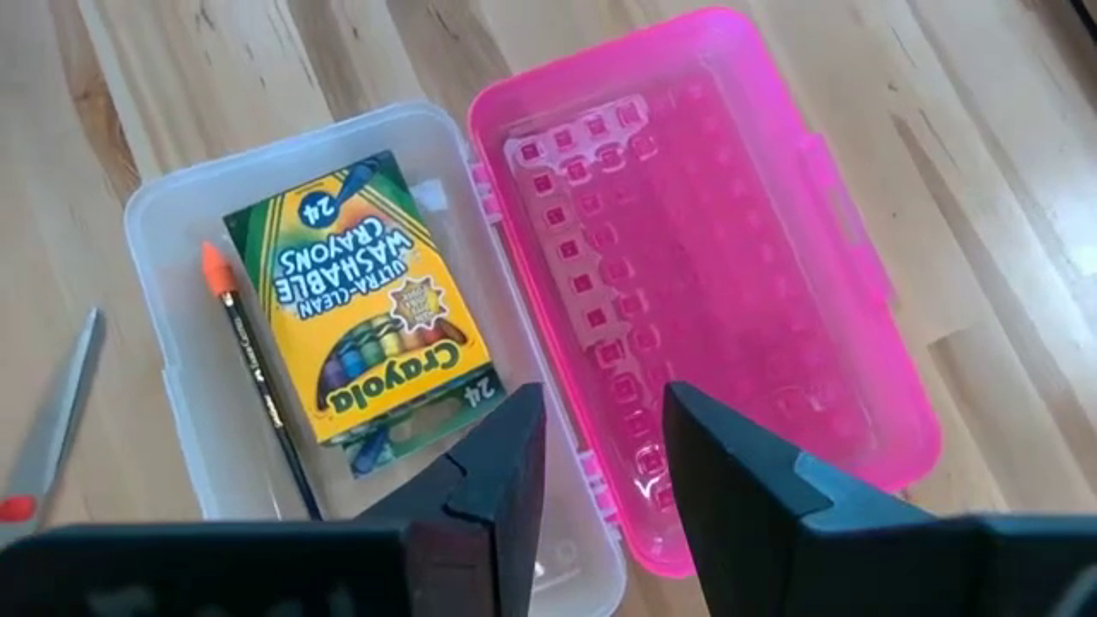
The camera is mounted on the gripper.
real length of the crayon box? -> 9.8 cm
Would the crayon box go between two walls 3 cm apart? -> no
